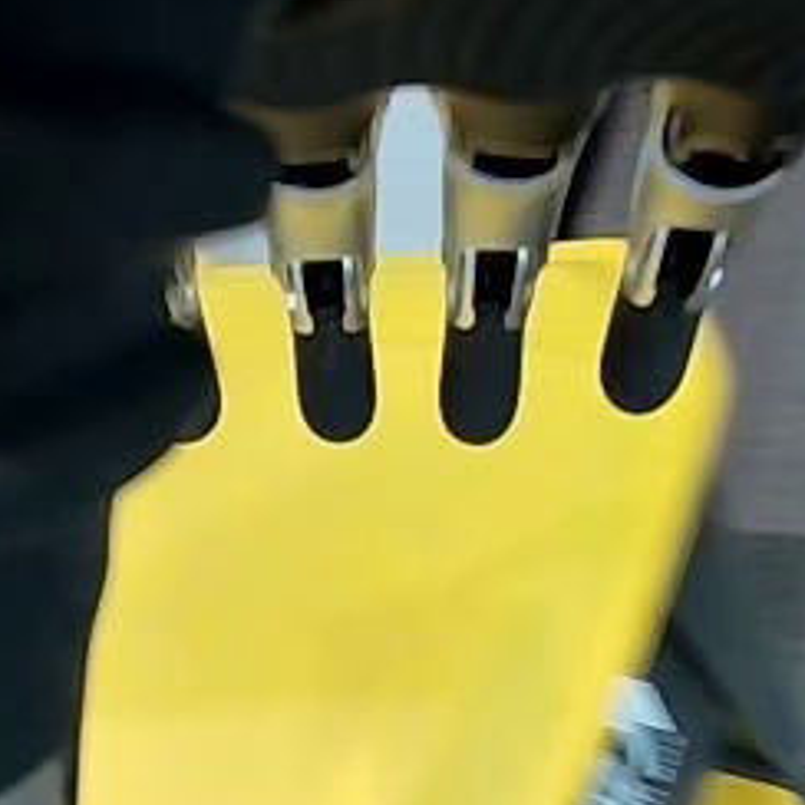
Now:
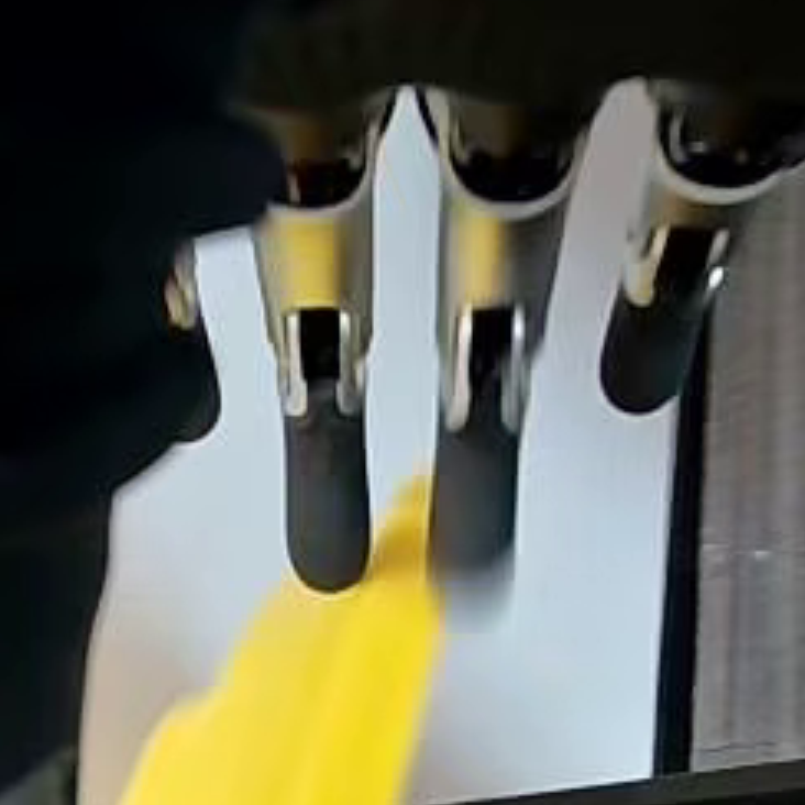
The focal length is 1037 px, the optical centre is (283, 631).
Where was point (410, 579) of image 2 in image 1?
moved
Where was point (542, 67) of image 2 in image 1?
on the gripper
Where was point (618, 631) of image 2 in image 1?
hidden
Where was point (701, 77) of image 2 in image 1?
on the gripper
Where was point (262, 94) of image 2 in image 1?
on the gripper
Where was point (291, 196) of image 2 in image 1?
on the gripper
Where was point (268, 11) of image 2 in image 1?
on the gripper
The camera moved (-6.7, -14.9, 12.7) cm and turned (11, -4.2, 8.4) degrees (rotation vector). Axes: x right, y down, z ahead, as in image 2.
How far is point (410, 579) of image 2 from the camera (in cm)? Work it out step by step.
In image 1: it moved, so can't triangulate
Depth by eye ≈ 16.3 cm
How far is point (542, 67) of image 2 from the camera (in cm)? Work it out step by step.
In image 1: it moves with the camera, so can't triangulate
Depth by eye ≈ 7.0 cm
